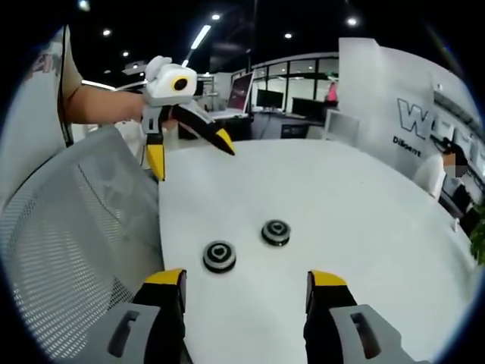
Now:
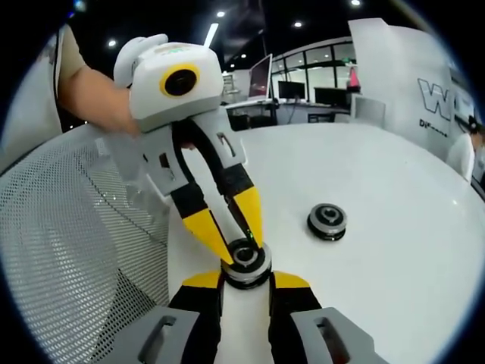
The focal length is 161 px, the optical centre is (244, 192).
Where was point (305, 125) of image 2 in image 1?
[275, 141]
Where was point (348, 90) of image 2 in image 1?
[326, 104]
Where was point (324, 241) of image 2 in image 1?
[273, 246]
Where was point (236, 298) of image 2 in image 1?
[212, 280]
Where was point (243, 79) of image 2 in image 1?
[224, 83]
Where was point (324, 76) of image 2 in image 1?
[304, 87]
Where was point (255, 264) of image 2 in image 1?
[225, 257]
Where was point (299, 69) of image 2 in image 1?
[281, 77]
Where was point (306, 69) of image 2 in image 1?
[288, 78]
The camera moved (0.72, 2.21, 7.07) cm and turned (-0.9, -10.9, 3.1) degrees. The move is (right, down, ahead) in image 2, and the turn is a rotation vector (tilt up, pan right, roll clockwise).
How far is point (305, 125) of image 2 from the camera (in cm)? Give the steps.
In image 1: (275, 141)
Lens distortion: too large to triangulate
Depth by eye ≈ 62.1 cm
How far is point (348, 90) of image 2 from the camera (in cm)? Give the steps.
In image 1: (326, 104)
Lens distortion: too large to triangulate
Depth by eye ≈ 159.0 cm
